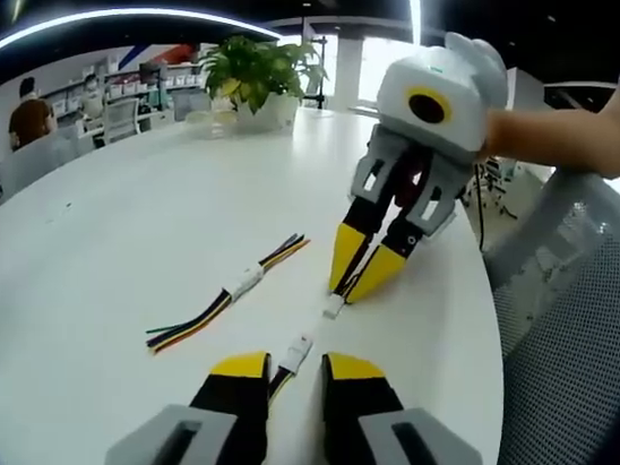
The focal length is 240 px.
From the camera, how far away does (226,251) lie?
199 millimetres

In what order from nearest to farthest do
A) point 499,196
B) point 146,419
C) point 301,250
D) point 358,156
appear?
point 146,419
point 301,250
point 358,156
point 499,196

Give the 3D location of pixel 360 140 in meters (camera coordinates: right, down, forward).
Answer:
(0.157, -0.284, 0.693)

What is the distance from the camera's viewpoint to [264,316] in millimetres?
148

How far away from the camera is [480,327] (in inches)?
5.75

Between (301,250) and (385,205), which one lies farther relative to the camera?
(301,250)

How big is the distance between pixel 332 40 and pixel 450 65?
19.131 feet

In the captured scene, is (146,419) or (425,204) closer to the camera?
(146,419)

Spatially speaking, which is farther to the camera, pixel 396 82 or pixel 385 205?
pixel 385 205

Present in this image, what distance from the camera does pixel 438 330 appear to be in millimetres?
145

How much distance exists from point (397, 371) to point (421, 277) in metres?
0.097

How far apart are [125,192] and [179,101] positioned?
114.62 inches

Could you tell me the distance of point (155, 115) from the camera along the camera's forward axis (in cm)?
224.4

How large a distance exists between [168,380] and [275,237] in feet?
0.513

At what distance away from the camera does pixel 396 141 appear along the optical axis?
16.4 centimetres

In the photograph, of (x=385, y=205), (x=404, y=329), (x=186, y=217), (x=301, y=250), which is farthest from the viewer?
(x=186, y=217)

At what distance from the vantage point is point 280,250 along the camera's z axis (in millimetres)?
203

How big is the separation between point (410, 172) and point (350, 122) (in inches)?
41.95

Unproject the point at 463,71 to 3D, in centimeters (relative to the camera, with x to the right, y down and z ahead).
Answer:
(9.2, -9.6, 9.5)

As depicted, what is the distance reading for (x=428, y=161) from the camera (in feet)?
0.520

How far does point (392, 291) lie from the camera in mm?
177

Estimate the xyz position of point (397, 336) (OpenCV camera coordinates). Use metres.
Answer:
(0.059, 0.068, 0.141)

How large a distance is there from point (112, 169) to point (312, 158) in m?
0.460
